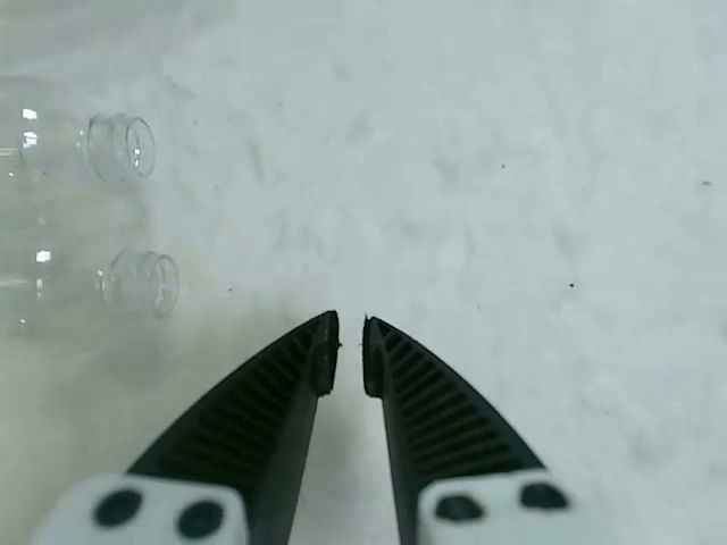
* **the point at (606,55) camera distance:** 0.177 metres.
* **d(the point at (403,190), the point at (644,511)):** 0.116 metres.
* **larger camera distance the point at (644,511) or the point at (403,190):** The point at (403,190).
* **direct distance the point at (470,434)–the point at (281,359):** 0.047 metres.
